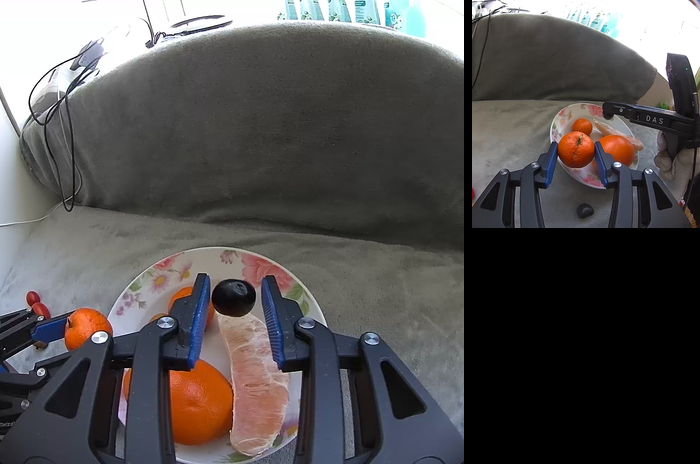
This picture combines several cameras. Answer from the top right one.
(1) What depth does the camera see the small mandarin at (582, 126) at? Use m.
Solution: It's about 0.187 m away.
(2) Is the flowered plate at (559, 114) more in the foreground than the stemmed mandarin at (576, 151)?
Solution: Nope.
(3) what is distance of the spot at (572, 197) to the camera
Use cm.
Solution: Maybe 12.1 cm.
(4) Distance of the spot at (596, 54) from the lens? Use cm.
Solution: 23.7 cm, roughly.
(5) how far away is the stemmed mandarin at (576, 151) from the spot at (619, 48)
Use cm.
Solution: About 27.8 cm apart.
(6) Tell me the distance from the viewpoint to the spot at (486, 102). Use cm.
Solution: Approximately 16.3 cm.
